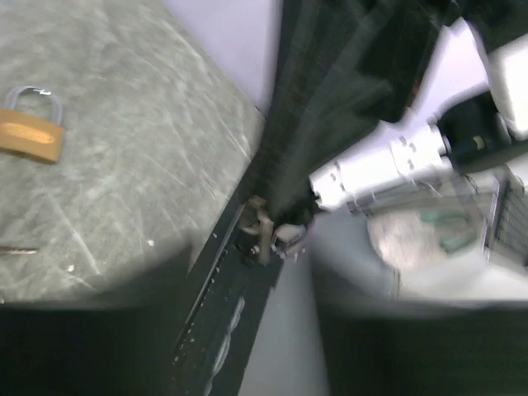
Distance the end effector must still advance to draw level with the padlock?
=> 21.4 cm
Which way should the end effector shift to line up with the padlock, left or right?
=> Left
